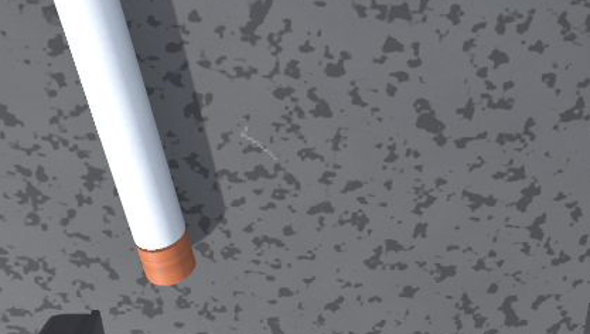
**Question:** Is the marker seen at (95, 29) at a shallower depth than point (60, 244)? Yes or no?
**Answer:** yes

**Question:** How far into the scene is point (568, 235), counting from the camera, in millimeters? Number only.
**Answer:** 214

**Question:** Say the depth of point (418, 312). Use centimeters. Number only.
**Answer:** 22.9

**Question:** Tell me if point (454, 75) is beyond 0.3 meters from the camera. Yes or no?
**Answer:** no

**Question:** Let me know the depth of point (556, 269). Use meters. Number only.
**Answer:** 0.221

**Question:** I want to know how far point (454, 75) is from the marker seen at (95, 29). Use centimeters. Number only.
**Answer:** 7.8

